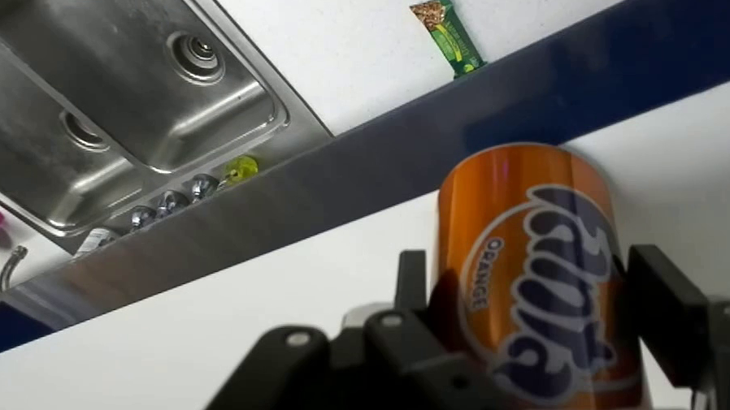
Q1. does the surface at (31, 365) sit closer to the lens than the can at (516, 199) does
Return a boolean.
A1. false

